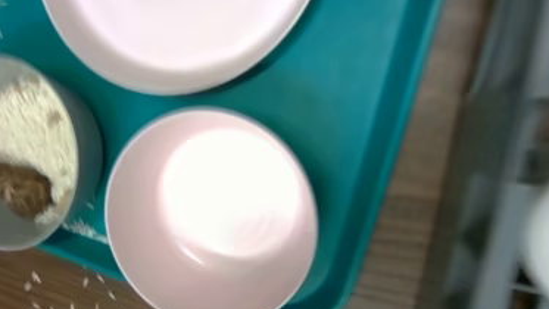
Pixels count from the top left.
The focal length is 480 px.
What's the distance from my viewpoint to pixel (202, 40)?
290 mm.
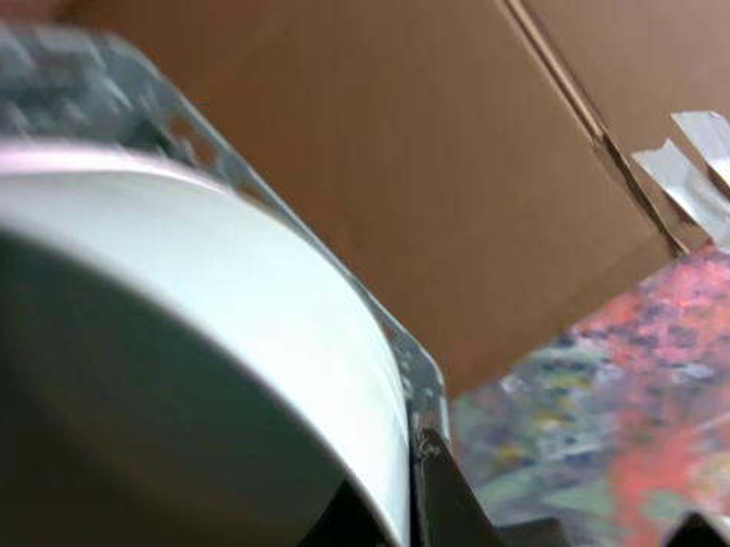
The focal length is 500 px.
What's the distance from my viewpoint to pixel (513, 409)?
802 mm.
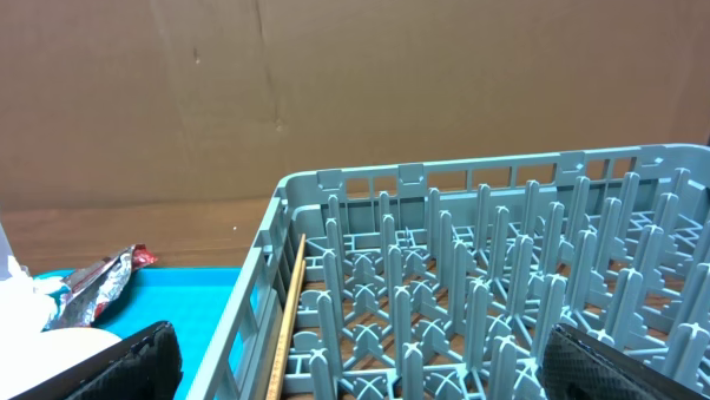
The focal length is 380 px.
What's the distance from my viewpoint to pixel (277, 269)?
342 mm.
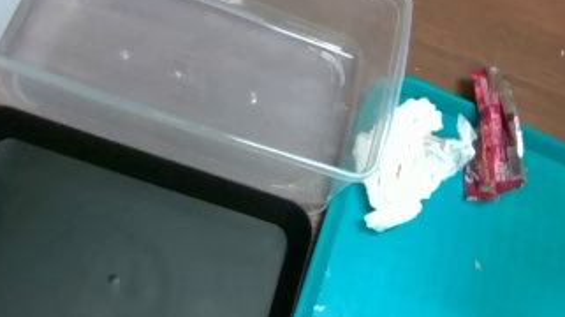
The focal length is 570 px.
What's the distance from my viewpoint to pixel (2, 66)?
380 mm.
